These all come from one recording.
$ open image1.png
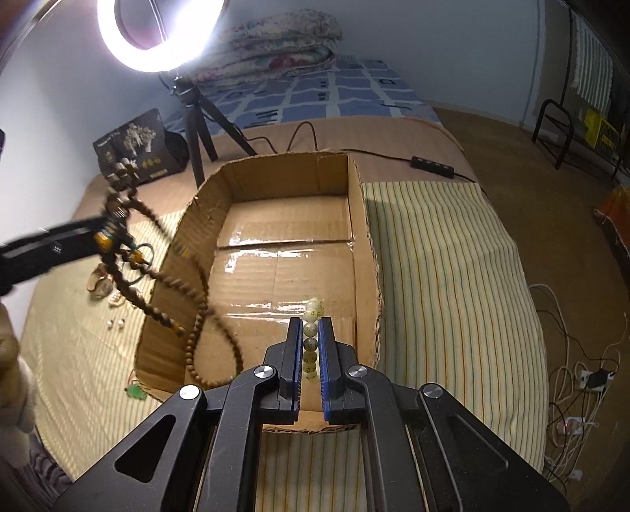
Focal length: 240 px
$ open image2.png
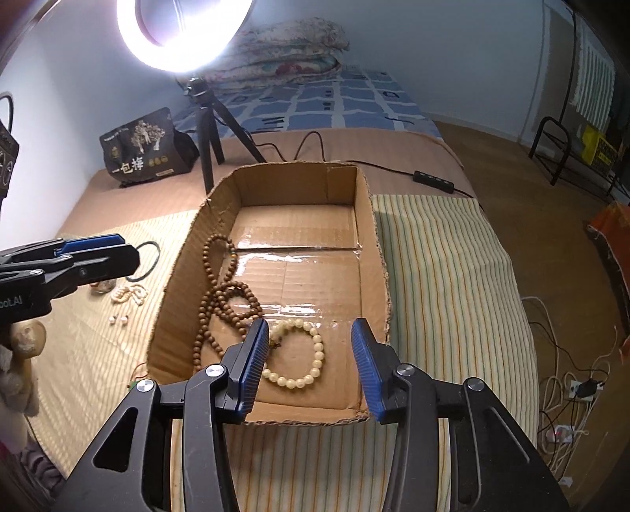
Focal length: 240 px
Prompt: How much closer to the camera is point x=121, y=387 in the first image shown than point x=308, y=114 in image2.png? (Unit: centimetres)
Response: 39.1 centimeters

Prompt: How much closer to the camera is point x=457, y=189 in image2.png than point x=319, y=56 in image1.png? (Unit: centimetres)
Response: 40.8 centimeters

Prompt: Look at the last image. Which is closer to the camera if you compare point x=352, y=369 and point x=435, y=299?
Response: Point x=352, y=369

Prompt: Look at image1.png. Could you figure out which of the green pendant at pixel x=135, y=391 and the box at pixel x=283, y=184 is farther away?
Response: The box

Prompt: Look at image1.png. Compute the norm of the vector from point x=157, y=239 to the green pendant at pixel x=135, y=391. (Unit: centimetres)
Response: 21.3 centimeters

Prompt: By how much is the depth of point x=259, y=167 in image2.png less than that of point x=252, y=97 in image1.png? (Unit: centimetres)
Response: 40.0 centimeters

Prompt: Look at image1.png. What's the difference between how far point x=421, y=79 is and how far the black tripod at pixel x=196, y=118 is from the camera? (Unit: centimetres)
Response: 78.4 centimeters

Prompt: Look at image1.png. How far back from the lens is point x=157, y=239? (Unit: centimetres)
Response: 30.3 centimeters

